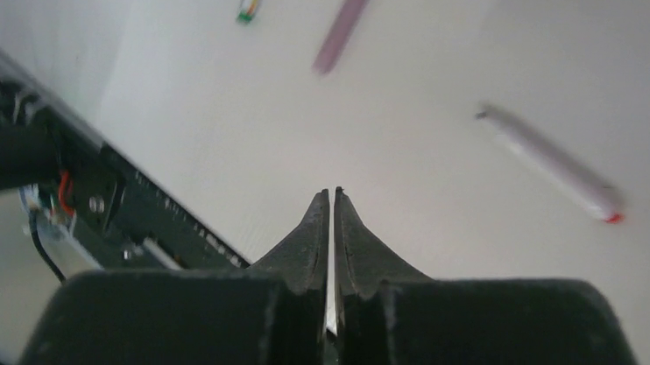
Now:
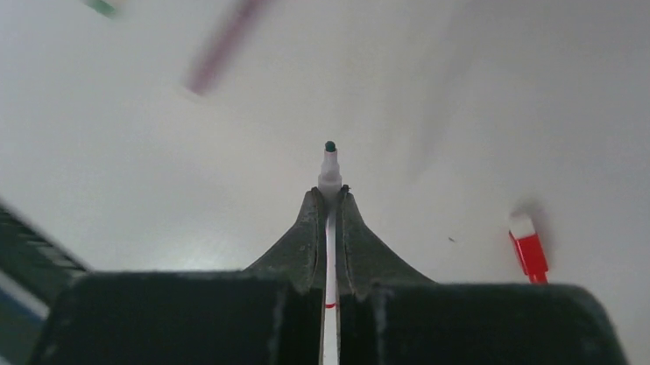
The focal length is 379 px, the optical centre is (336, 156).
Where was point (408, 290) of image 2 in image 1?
on the gripper
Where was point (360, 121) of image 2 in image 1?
[479, 69]
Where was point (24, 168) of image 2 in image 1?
[189, 165]
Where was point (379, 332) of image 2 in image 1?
on the gripper
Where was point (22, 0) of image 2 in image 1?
[189, 28]
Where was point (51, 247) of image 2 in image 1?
[209, 234]
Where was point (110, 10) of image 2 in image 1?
[251, 18]
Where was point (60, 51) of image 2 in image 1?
[215, 61]
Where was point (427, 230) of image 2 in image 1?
[572, 177]
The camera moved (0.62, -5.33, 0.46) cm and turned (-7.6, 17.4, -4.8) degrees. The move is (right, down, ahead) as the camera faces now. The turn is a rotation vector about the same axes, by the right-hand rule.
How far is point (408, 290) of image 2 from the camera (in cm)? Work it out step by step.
Same point in image 1: it moves with the camera, so can't triangulate
Depth ~ 3.3 cm
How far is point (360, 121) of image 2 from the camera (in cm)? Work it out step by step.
Same point in image 1: (479, 69)
Lens distortion: small
Without the rotation = (479, 69) rotated by (7.6, -17.4, 4.8) degrees = (369, 29)
Disparity in y = 29 - 121 = -92 px
Pixels from centre = 29 - 156 = -127 px
Depth = (focal length * move down - pixels from centre * move ahead) / disparity = (379 * (-5.33) - (-127) * 0.46) / (-92) = (-2020.07 - (-58.42)) / (-92) = -1961.65 / (-92) = 21.3 cm
